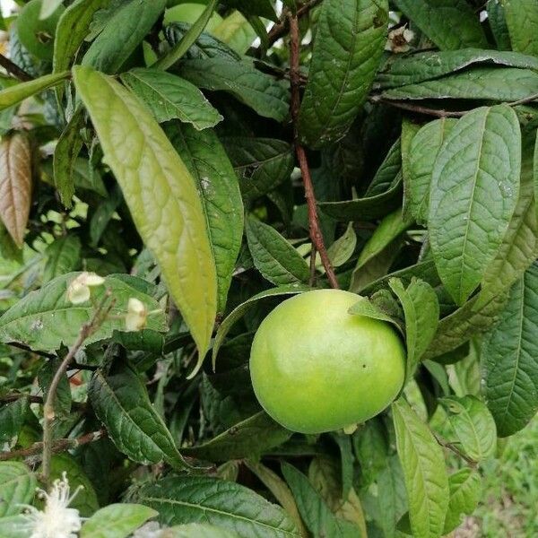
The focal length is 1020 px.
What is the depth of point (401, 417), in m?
0.516
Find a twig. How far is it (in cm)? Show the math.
Location: (303, 155)
Edges: (290, 15), (333, 287)
Size in the image = sqrt((333 - 290)^2 + (287 - 15)^2) = 275 px
True size: about 14.5 cm
Distance from the camera = focal length * true size / size in the image = 1020 * 14.5 / 275 = 53.8 cm
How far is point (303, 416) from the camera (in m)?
0.460
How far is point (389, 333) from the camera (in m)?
0.473
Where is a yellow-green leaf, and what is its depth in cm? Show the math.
Location: (157, 195)
Edges: (92, 69), (208, 346)
Size in the image = sqrt((208 - 92)^2 + (346 - 69)^2) = 300 px
True size: about 11.7 cm
Distance from the camera = focal length * true size / size in the image = 1020 * 11.7 / 300 = 39.8 cm
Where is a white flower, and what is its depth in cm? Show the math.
Location: (82, 287)
Edges: (68, 299), (98, 274)
Size in the image = sqrt((98 - 68)^2 + (299 - 274)^2) = 39 px
True size: about 1.6 cm
Distance from the camera = focal length * true size / size in the image = 1020 * 1.6 / 39 = 41.8 cm
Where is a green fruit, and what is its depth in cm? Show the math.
Location: (325, 363)
Edges: (250, 358), (404, 368)
Size in the image = sqrt((404 - 250)^2 + (368 - 358)^2) = 154 px
True size: about 7.0 cm
Distance from the camera = focal length * true size / size in the image = 1020 * 7.0 / 154 = 46.4 cm
